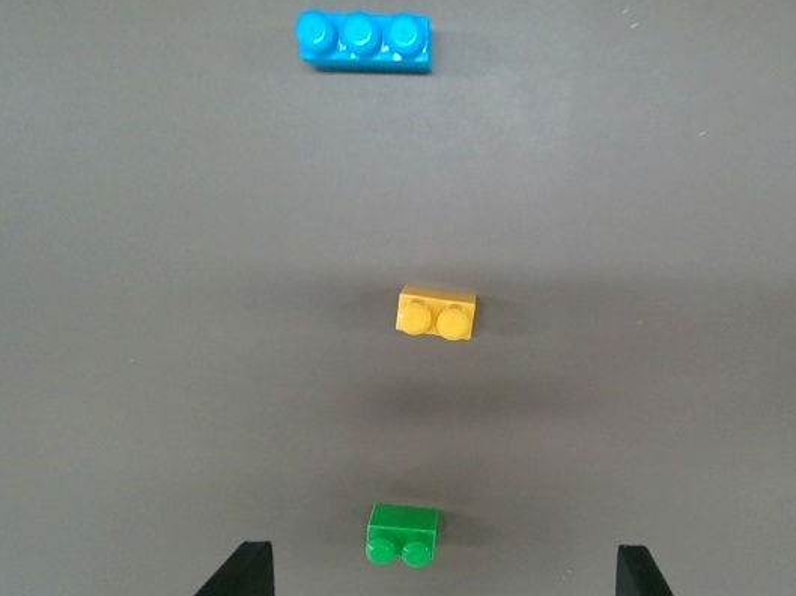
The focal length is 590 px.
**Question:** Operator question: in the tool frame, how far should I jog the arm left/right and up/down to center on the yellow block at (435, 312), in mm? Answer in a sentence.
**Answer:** It's 30 mm left and 55 mm up.

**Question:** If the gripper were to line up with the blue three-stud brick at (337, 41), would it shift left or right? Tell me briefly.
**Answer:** Confirmed: left.

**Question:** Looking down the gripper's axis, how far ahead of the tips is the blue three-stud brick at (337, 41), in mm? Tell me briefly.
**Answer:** Looks like 277 mm.

